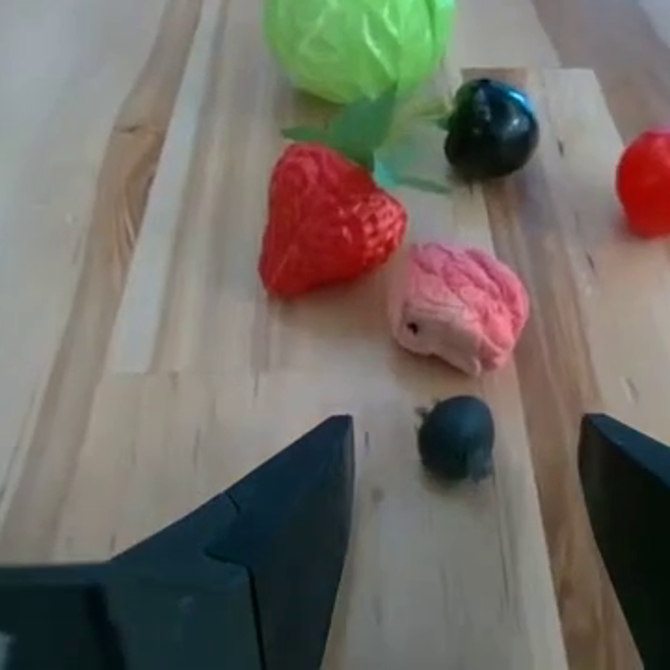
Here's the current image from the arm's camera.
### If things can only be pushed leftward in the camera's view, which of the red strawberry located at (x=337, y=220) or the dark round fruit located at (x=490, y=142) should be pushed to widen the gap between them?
the red strawberry

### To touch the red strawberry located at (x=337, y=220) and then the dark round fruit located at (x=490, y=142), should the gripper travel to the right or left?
right

